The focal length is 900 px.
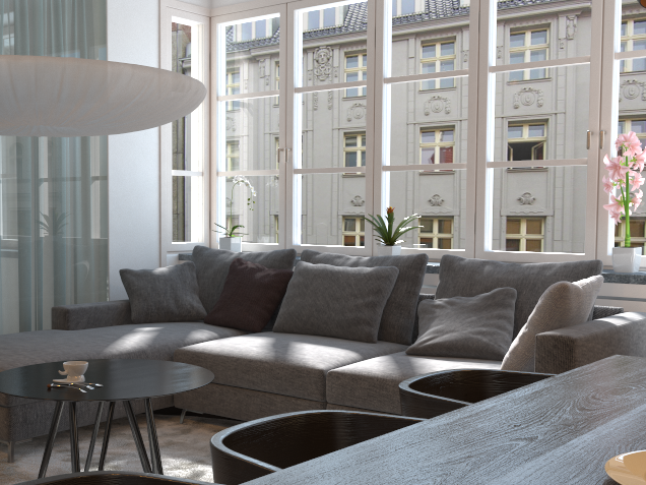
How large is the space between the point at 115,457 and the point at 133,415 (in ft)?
2.60

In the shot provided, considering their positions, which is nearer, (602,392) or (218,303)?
(602,392)

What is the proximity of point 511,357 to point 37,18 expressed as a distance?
11.0 feet

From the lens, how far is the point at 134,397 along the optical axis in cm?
297

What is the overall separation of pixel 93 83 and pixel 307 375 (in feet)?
5.24

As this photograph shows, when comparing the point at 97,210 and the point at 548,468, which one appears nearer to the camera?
the point at 548,468

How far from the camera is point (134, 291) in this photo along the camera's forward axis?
209 inches

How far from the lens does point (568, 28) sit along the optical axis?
195 ft

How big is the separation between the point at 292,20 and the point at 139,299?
211 centimetres

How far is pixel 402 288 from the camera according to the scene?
4.75 metres

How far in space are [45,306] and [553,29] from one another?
5896cm

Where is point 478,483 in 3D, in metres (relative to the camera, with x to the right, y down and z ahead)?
(0.24, 0.37, 1.40)

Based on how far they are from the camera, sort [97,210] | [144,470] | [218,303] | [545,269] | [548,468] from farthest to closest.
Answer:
[97,210], [218,303], [545,269], [144,470], [548,468]

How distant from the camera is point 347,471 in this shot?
1443mm

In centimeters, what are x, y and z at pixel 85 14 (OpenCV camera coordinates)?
(-146, -140, 548)

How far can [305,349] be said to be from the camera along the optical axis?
4343mm

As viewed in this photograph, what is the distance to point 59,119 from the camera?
11.4 ft

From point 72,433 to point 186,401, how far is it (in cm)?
134

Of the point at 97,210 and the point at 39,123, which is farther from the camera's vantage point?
the point at 97,210

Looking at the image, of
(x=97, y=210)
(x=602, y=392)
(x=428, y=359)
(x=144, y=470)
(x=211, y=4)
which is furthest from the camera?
(x=211, y=4)

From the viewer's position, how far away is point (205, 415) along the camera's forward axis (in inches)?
189

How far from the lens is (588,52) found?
58.9 meters

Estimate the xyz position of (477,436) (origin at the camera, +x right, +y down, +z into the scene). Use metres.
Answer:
(0.29, 0.36, 1.69)
